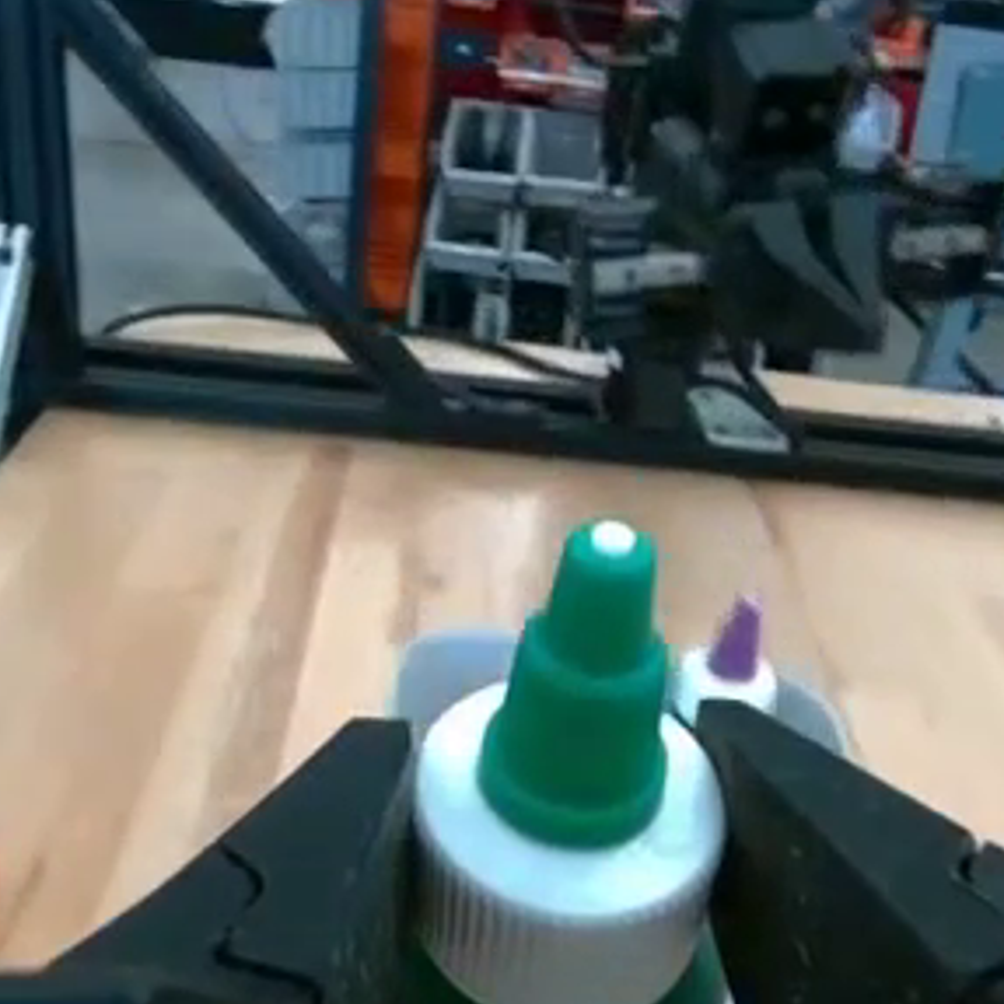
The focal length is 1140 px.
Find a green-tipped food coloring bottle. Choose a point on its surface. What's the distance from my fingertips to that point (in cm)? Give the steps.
Where the fingertips would meet: at (556, 744), depth ~ 10.9 cm
Green-tipped food coloring bottle: at (575, 739), depth ~ 8.6 cm
Ahead = object depth - fingertip depth = 8.6 - 10.9 = -2.3 cm
Right of the fingertips ~ -0.1 cm
Down from the fingertips ~ -0.4 cm
Distance = sqrt(ahead**2 + right**2 + down**2) = sqrt((-2.3)**2 + (-0.1)**2 + (-0.4)**2) = 2.3 cm
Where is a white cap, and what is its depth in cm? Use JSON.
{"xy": [463, 834], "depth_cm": 8.9}
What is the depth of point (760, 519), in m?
0.635
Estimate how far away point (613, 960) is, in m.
0.087
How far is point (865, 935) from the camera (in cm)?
7.1
